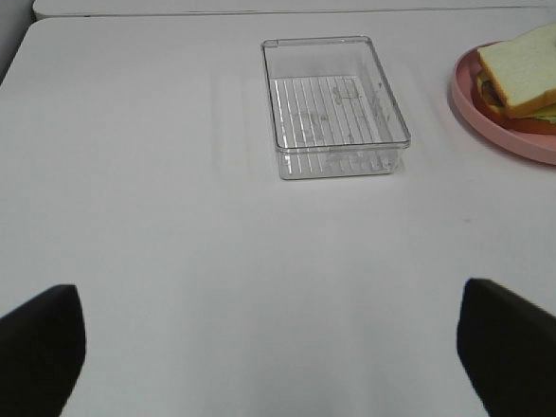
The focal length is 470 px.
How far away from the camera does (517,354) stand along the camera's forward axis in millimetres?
99

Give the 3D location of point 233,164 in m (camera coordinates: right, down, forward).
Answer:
(-0.047, -0.047, 0.493)

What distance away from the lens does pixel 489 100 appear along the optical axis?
0.54 metres

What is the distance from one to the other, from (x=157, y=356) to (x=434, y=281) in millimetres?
237

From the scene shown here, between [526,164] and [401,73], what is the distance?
0.19 metres

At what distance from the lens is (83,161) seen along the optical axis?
489 millimetres

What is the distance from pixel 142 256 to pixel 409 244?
0.24 metres

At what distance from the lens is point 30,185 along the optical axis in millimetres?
467

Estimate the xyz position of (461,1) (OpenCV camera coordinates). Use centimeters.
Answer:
(27.9, -31.5, 71.1)

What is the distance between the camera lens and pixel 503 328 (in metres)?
0.10

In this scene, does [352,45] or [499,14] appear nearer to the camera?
[352,45]

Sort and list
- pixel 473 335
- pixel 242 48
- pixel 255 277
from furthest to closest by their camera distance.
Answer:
pixel 242 48
pixel 255 277
pixel 473 335

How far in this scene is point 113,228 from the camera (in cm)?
43.6

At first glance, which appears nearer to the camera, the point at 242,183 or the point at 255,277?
the point at 255,277

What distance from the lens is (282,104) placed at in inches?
21.94

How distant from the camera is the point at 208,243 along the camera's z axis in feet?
1.41

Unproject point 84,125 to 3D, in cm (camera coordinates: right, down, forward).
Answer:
(-21.8, -9.4, 52.4)

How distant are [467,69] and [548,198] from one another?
0.652 ft

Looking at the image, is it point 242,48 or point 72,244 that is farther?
point 242,48

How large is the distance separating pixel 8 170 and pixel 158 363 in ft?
0.89

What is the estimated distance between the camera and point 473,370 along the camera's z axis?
117mm

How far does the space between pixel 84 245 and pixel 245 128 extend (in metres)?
0.21

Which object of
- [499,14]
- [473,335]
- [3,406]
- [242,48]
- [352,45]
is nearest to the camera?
[3,406]
